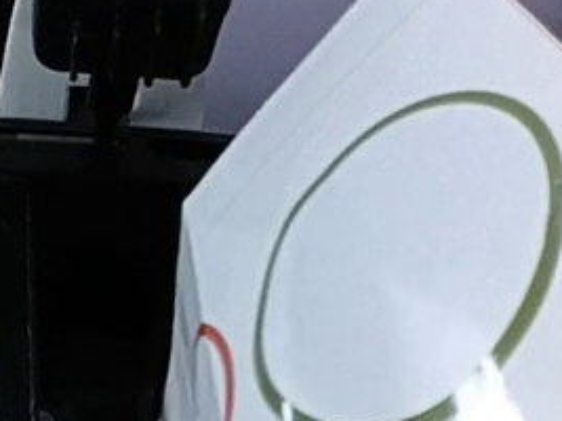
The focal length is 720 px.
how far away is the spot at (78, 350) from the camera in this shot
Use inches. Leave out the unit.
6.1
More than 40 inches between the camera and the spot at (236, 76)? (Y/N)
N
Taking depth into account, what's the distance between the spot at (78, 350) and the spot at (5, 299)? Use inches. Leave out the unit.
1.2
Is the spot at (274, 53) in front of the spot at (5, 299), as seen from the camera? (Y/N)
N
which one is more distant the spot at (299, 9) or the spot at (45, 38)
spot at (299, 9)
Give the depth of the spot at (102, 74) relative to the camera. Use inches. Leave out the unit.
5.3
